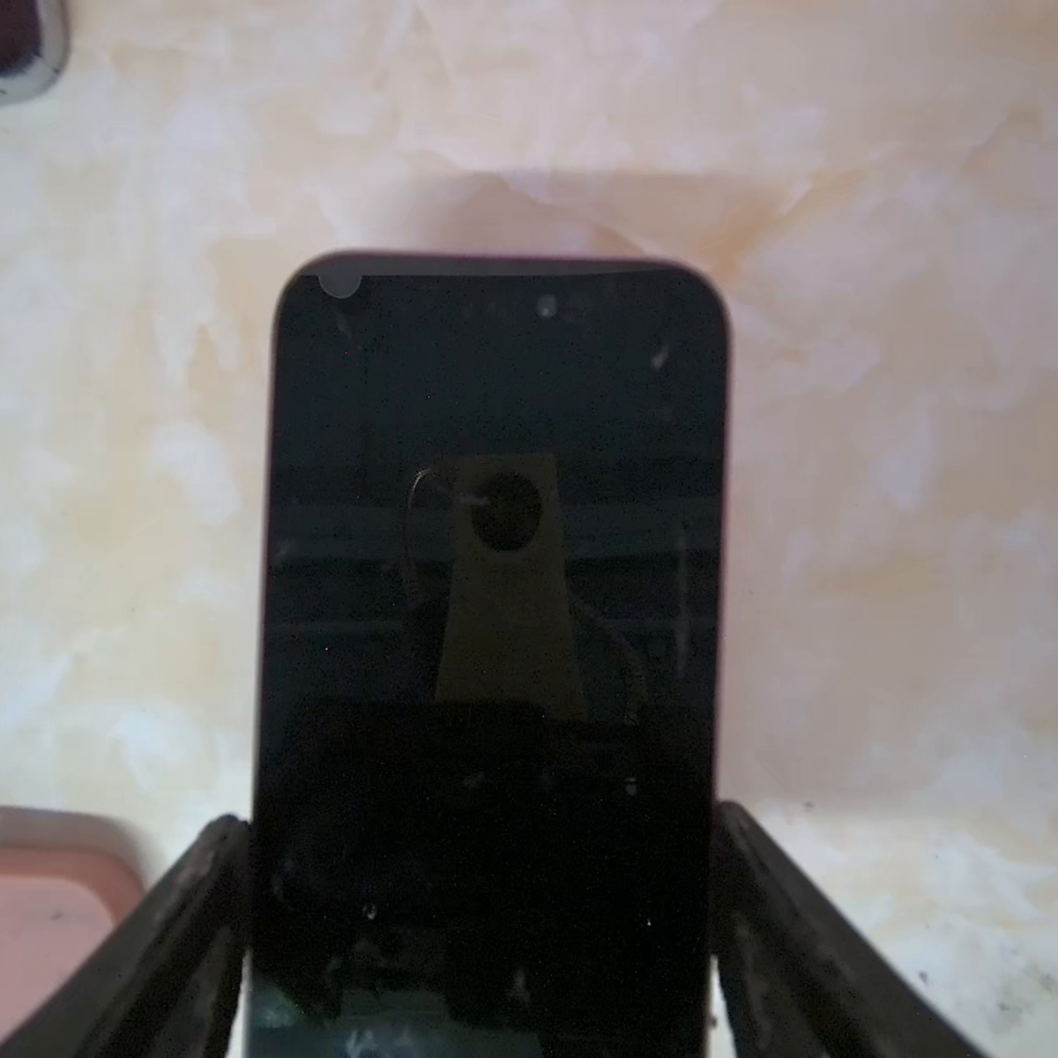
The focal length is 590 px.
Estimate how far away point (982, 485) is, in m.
0.118
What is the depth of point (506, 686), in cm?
8.6
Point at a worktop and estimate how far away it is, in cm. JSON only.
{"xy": [1029, 459], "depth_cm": 11.7}
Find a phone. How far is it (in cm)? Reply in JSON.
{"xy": [498, 413], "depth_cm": 8.8}
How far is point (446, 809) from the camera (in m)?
0.085
